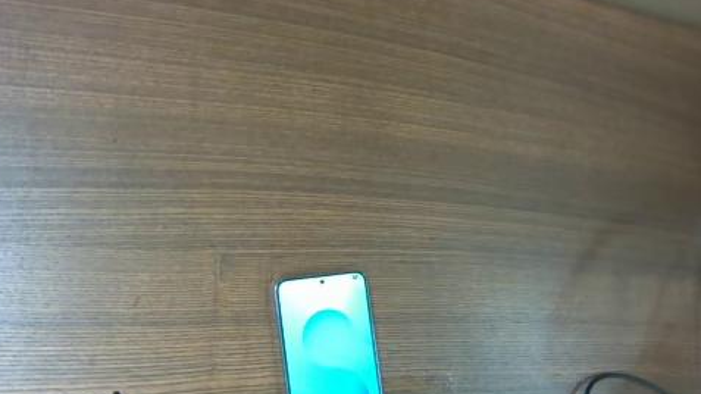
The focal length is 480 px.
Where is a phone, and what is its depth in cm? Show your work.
Pixel: (325, 307)
Endpoints: (286, 382), (378, 370)
Span in the image = sqrt((378 - 286)^2 + (382 - 370)^2) = 93 px
True span ≈ 6.8 cm
Distance = focal length * true span / span in the image = 480 * 6.8 / 93 = 35.1 cm
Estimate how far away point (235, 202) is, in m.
0.34
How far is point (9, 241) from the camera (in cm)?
29.6
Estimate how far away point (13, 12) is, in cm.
31.2
